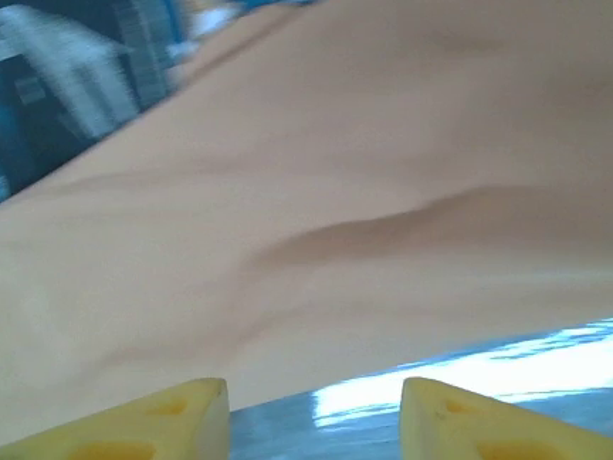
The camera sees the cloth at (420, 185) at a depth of 14.9cm.
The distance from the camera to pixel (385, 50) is 14.1cm.
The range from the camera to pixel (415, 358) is 16.6cm.
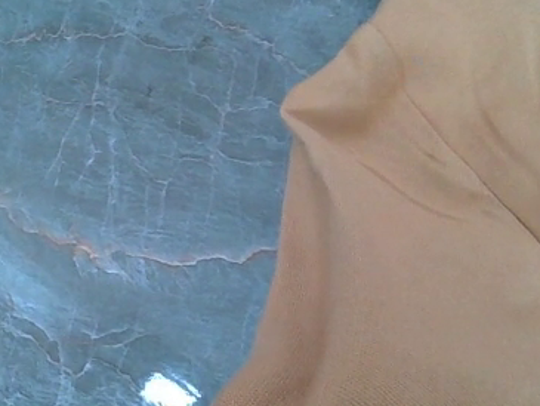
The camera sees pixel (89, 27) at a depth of 19.8cm.
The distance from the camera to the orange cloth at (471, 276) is 14.7cm.
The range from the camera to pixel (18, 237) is 19.9cm.
